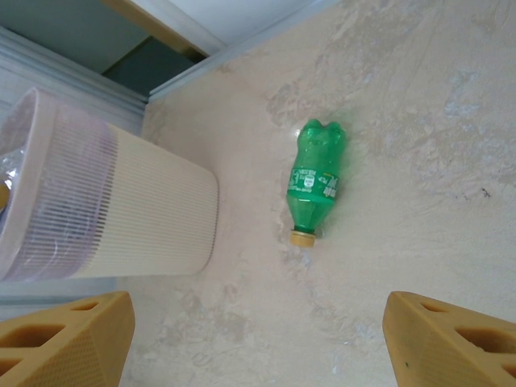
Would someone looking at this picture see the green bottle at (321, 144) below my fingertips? no
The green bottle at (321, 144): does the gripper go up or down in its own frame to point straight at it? down
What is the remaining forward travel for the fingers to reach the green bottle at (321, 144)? 30.8 cm
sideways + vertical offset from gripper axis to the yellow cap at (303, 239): right by 5.4 cm, then down by 15.4 cm
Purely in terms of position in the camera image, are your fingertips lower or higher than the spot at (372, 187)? lower
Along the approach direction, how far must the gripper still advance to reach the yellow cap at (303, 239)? 25.1 cm
